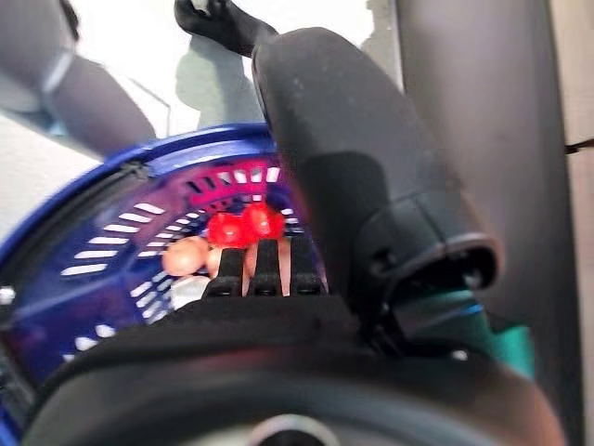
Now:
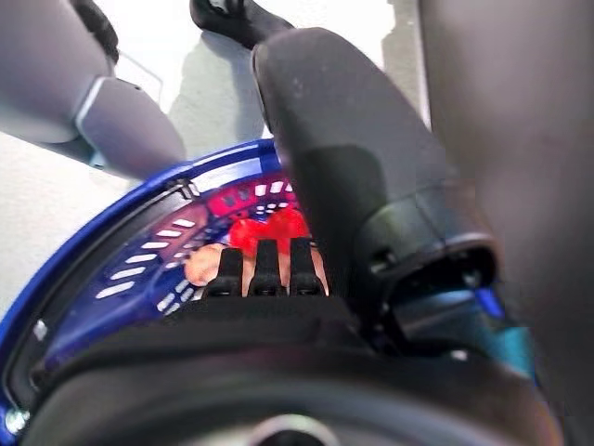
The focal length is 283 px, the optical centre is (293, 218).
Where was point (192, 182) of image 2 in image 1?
[147, 164]
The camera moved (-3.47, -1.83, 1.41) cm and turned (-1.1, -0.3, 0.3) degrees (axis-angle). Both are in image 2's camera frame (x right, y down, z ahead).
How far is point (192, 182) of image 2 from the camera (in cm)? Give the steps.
Same point in image 1: (147, 164)
Lens distortion: small
With the camera's turn undone = (147, 164) rotated by (1.1, 0.3, -0.3) degrees = (148, 159)
Disparity in x = 148 - 192 = -44 px
Pixels from centre = 148 - 293 = -145 px
Depth = (focal length · move right - pixels from centre · move ahead) / disparity = (283 · (-3.47) - (-145) · 1.41) / (-44) = (-982.01 - (-204.45)) / (-44) = -777.56 / (-44) = 17.7 cm
